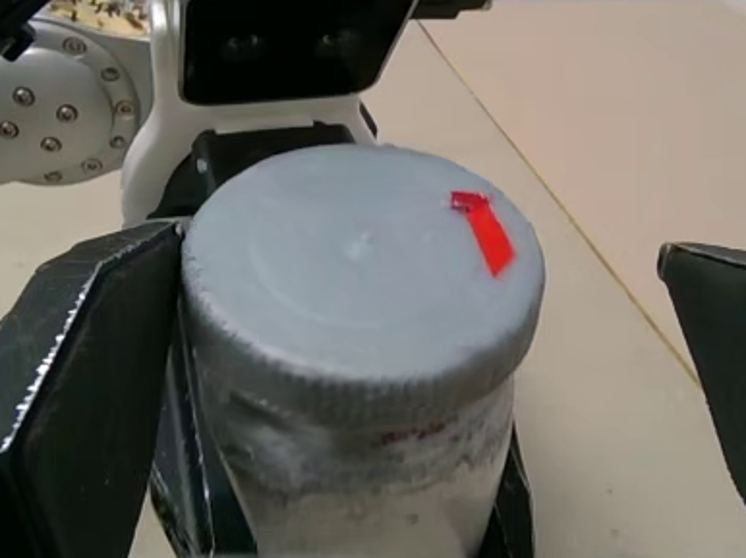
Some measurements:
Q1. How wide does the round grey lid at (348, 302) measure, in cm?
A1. approximately 4.4 cm

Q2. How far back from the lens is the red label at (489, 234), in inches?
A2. approximately 4.0 in

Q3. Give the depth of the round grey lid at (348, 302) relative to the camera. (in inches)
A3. approximately 3.5 in

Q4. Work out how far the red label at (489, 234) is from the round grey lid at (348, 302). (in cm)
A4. approximately 2.3 cm

